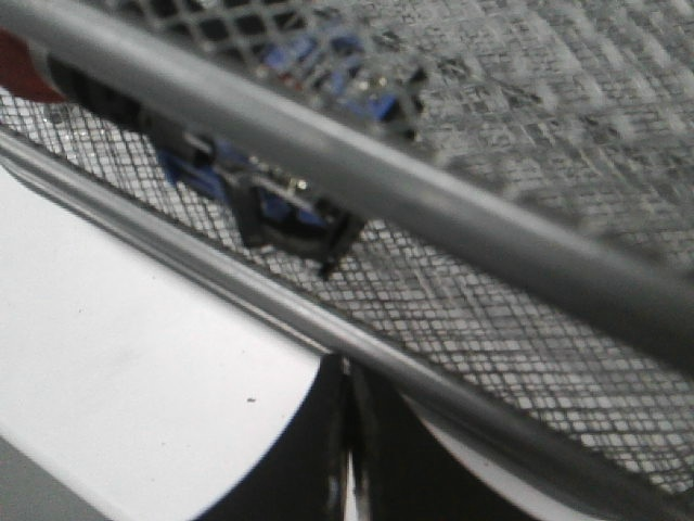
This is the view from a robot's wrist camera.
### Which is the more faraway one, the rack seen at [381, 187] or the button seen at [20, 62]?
The button

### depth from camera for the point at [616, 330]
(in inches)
3.5in

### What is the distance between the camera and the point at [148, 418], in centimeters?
20.1cm

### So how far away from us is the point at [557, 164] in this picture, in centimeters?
21.1cm

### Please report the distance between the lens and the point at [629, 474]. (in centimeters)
13.6cm

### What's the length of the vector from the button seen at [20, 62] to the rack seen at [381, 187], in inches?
3.8in

